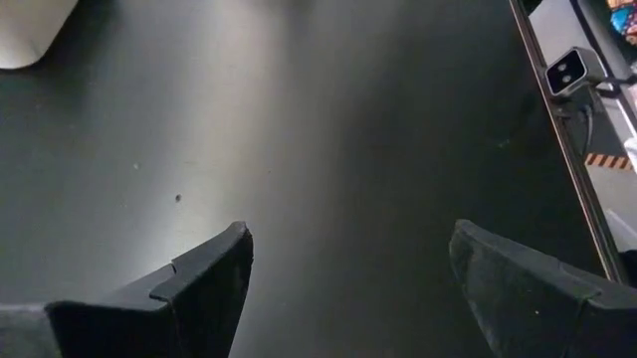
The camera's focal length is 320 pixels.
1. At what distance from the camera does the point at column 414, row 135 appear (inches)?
13.1 inches
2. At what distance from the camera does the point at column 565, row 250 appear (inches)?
12.1 inches
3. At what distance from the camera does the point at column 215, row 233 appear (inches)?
10.0 inches
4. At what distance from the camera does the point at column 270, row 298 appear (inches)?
9.4 inches
